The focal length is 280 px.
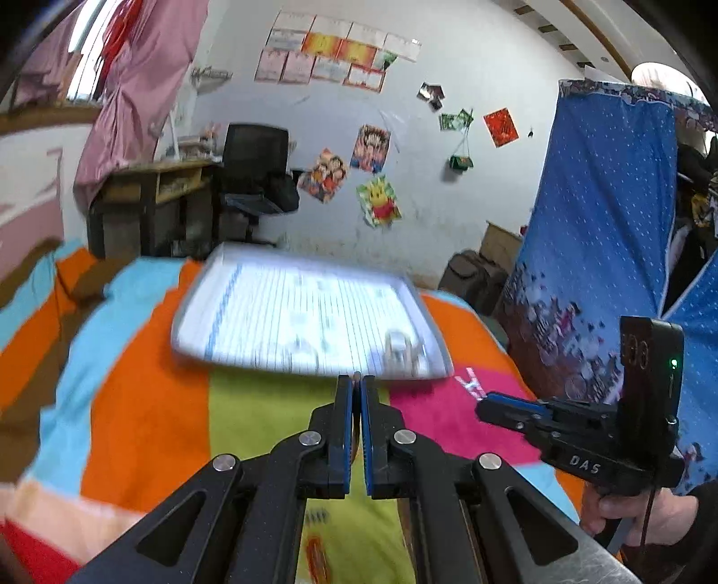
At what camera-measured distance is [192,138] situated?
1275mm

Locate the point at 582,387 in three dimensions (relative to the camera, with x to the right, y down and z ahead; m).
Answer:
(0.805, 0.264, 0.700)

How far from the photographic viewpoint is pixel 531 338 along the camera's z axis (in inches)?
38.29

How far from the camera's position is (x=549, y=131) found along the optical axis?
181.4cm

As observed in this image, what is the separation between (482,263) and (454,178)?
1066 mm

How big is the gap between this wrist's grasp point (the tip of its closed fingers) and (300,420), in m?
0.190

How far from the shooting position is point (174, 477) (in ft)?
0.665

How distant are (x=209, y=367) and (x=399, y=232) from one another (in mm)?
2120

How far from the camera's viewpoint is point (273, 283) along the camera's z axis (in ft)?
1.404

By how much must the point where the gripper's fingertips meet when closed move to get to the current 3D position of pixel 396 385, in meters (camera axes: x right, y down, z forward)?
(0.052, 0.054, 0.200)

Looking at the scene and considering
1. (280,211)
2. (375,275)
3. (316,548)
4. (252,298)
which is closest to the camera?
(316,548)

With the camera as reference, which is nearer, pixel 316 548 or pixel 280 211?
pixel 316 548

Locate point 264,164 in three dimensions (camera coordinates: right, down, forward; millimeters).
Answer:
(-584, -959, 1529)

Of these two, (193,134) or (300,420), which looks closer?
(300,420)

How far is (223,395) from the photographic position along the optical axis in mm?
273

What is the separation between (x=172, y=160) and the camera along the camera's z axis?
105.2cm

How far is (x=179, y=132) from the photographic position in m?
1.297

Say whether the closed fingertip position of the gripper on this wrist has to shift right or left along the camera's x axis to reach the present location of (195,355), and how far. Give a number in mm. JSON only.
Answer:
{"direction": "left", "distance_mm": 162}

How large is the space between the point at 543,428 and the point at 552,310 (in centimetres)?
97.9

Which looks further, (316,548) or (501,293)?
(501,293)

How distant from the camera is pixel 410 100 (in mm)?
1620

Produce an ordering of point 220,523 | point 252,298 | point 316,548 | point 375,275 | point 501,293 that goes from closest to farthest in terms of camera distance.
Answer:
1. point 220,523
2. point 316,548
3. point 252,298
4. point 375,275
5. point 501,293

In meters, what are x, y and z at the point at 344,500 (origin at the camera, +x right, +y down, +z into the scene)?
(-0.011, 0.213, 0.262)

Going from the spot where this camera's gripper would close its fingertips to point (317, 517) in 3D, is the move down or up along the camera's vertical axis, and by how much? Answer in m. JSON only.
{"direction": "down", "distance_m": 0.188}

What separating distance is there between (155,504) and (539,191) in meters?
1.504

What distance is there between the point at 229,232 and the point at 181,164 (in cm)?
105.1

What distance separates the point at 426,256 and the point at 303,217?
43.86 inches
